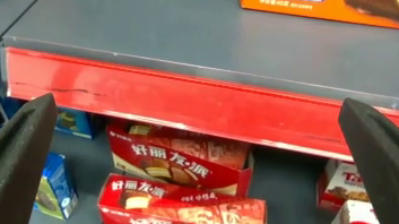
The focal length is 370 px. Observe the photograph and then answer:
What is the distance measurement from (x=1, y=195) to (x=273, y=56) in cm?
23.4

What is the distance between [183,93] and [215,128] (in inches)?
1.41

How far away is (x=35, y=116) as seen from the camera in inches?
4.10

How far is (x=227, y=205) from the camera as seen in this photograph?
0.535 meters

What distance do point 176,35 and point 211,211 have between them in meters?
0.307

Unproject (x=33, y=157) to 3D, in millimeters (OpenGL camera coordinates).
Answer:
(-46, -13, -99)

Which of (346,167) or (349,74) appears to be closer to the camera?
(349,74)

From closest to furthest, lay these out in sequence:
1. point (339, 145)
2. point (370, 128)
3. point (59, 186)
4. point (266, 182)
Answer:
1. point (370, 128)
2. point (339, 145)
3. point (59, 186)
4. point (266, 182)

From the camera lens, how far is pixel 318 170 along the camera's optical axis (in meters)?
0.699

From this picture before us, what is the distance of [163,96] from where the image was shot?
27.7 cm

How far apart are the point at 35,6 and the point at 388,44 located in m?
0.300

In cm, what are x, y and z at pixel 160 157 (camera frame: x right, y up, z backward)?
(-6.8, -7.7, -62.0)

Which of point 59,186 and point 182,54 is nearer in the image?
point 182,54

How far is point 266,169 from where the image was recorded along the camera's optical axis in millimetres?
696

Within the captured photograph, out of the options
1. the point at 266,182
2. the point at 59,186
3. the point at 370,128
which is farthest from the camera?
the point at 266,182

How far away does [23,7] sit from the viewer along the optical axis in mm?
330

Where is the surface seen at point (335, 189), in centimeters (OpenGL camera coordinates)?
(22.0, -12.7, -62.1)

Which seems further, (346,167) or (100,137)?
(100,137)

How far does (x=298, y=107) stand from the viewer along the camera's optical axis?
260 millimetres

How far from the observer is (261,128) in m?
0.272

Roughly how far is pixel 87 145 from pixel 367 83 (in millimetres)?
565

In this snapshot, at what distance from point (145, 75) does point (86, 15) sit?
95mm

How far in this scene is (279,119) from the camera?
267 millimetres
